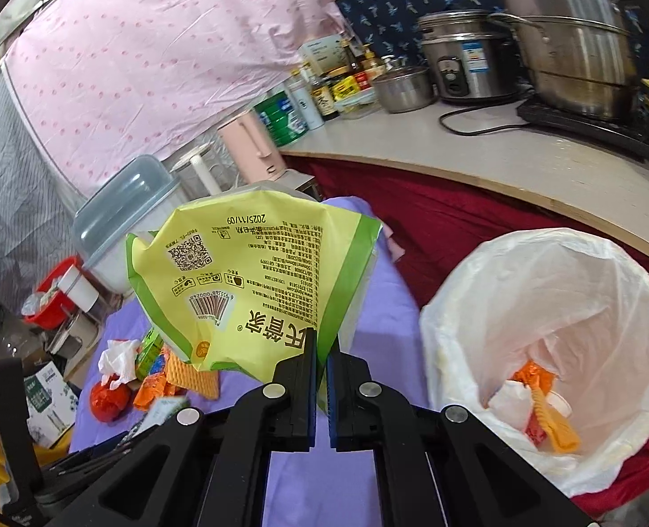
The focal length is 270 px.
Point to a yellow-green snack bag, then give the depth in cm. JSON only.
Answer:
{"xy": [249, 281], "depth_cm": 13.8}

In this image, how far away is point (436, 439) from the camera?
6.2cm

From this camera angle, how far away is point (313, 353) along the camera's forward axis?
0.332 feet

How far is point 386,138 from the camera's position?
0.562 metres

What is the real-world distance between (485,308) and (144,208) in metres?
0.779

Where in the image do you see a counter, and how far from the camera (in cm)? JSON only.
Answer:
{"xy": [497, 160], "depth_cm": 33.2}

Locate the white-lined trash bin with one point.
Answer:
[555,347]

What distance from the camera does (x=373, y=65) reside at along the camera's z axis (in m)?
0.827

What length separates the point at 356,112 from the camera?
0.776m

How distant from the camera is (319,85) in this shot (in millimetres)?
874

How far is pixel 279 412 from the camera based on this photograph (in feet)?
0.241

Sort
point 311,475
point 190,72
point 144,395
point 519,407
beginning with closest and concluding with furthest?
point 311,475
point 519,407
point 144,395
point 190,72

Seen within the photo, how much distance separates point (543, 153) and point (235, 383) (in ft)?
1.763

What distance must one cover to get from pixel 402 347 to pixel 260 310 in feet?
0.530

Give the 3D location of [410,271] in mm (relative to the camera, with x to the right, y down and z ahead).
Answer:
(261, 25, 815)

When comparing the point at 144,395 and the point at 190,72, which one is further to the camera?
the point at 190,72

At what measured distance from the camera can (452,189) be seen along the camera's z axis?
43.3 cm

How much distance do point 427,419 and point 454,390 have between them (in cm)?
12.3

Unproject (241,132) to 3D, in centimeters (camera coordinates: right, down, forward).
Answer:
(-24.2, -38.4, 72.0)

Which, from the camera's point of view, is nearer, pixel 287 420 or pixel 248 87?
pixel 287 420
